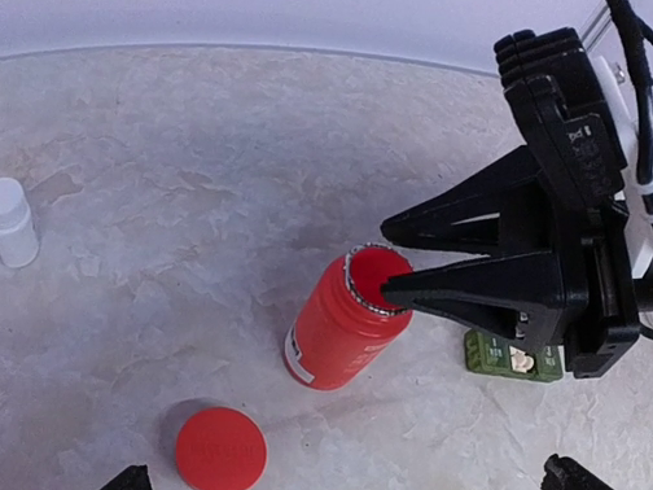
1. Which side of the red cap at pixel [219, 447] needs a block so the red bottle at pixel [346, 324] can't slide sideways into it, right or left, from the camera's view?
right
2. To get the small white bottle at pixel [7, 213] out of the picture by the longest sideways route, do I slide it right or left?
right
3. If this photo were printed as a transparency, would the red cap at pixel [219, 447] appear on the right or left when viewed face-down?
right
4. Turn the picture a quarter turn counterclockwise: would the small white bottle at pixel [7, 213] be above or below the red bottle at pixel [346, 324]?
below
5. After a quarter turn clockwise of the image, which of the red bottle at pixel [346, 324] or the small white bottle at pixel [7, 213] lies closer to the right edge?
the small white bottle
